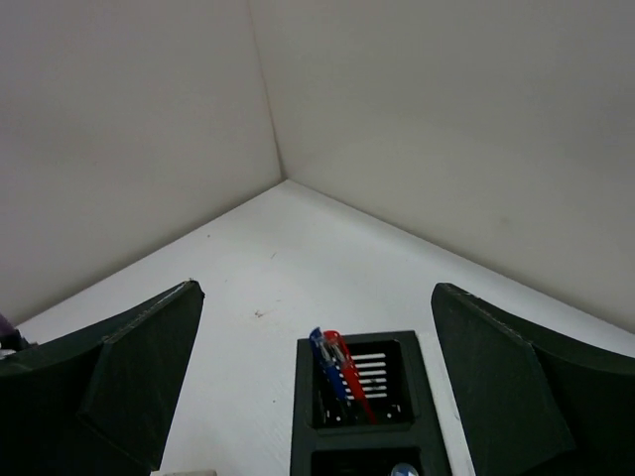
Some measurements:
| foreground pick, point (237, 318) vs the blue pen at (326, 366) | The blue pen at (326, 366) |
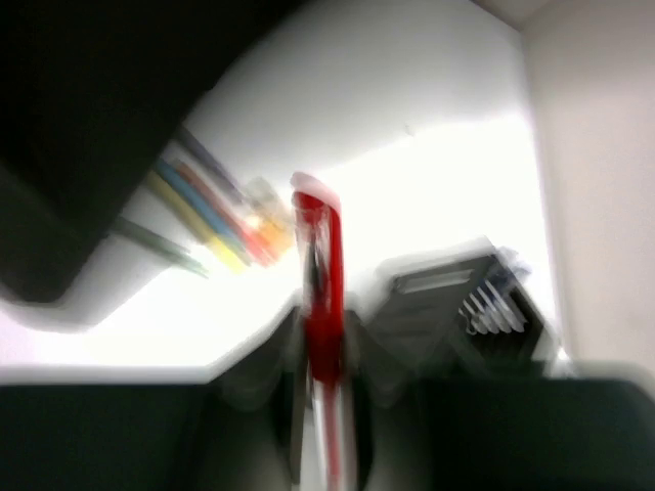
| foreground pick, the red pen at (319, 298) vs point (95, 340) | The red pen at (319, 298) |
